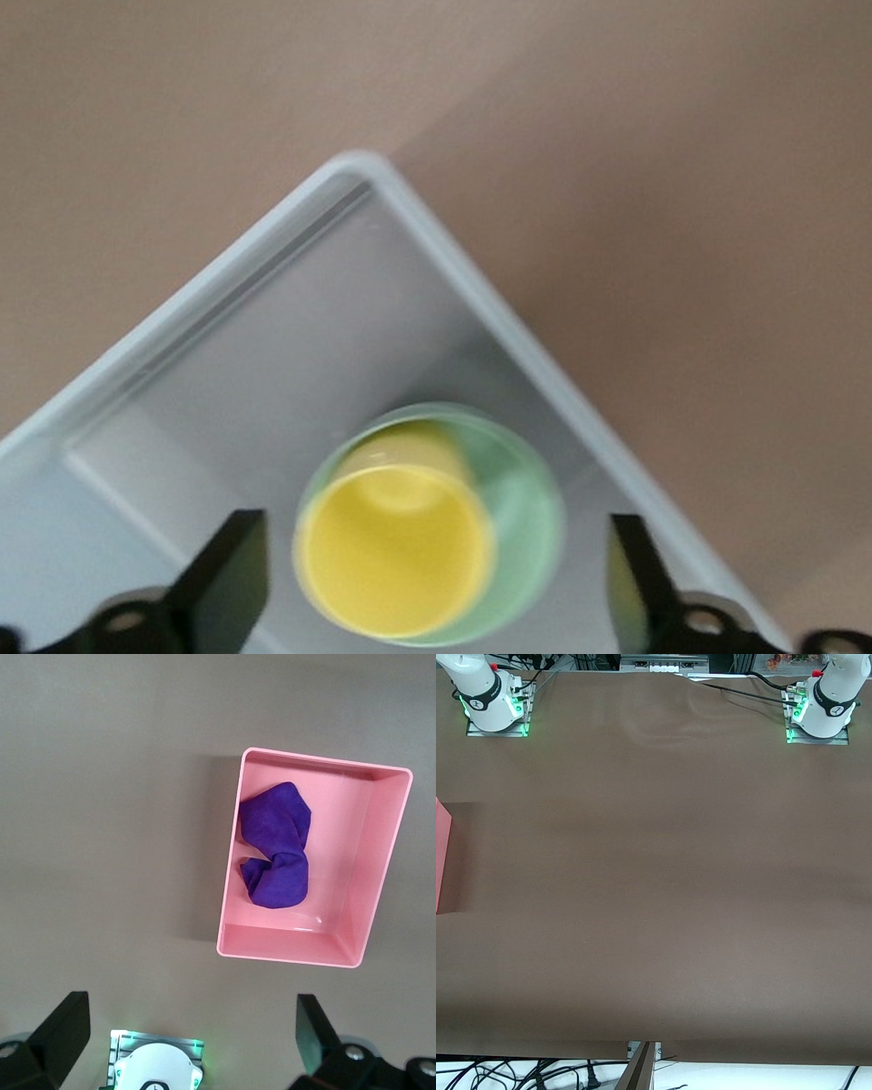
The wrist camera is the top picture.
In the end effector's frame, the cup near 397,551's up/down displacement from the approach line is 69mm down.
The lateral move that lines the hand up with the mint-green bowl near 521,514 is 30mm right.
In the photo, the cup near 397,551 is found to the left of the gripper.
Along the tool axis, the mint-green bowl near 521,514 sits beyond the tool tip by 180mm.
